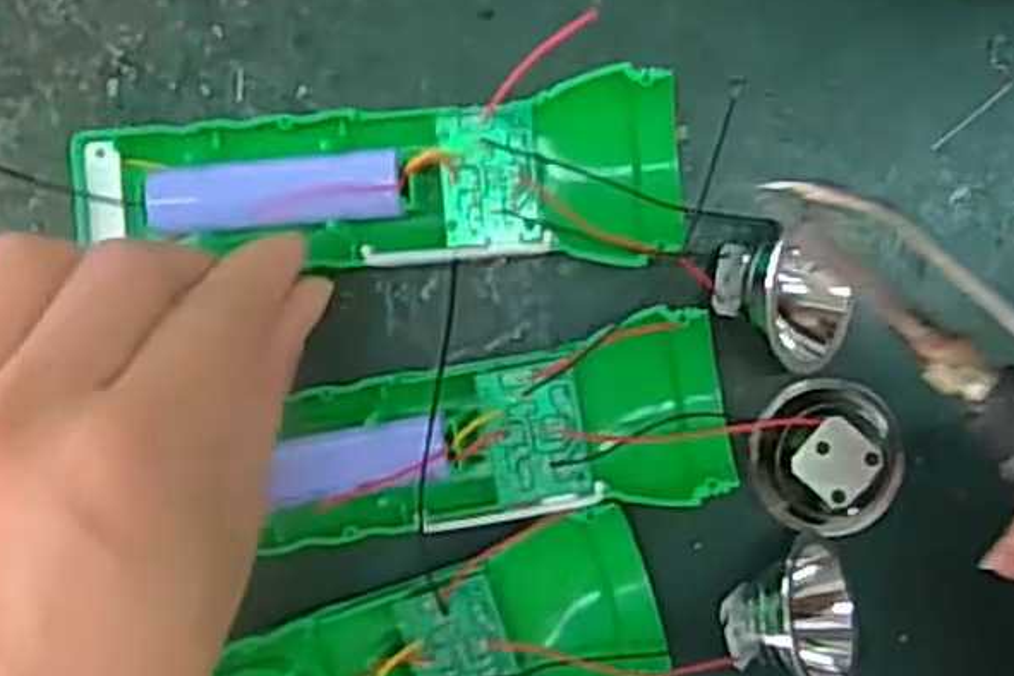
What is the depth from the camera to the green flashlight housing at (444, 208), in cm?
31.8
